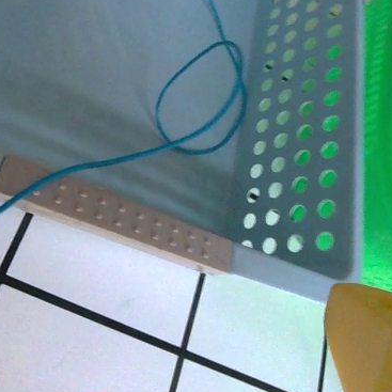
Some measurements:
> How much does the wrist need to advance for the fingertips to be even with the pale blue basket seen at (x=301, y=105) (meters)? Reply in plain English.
0.151 metres.
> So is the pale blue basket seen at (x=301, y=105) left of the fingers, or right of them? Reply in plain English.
Should be right.
